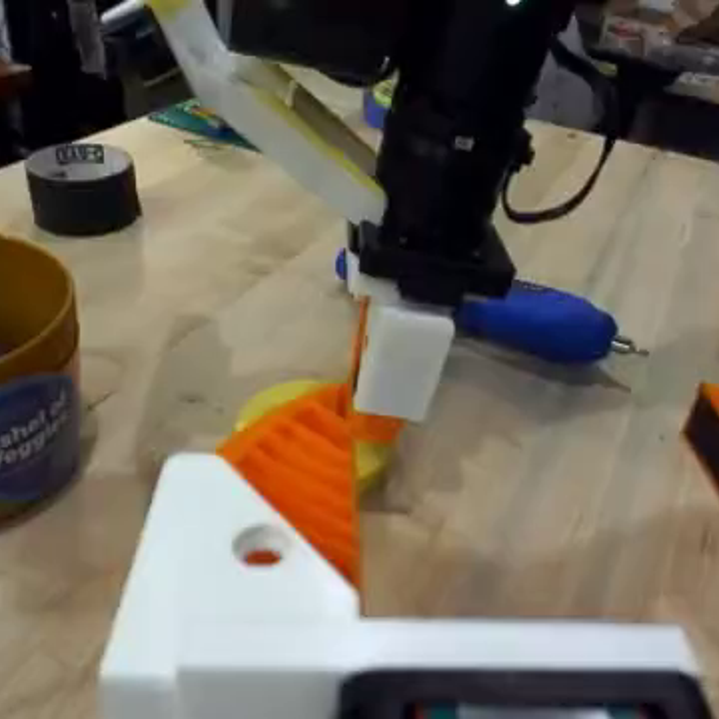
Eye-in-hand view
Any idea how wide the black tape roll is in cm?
8.2 cm

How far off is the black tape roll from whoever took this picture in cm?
56.9 cm

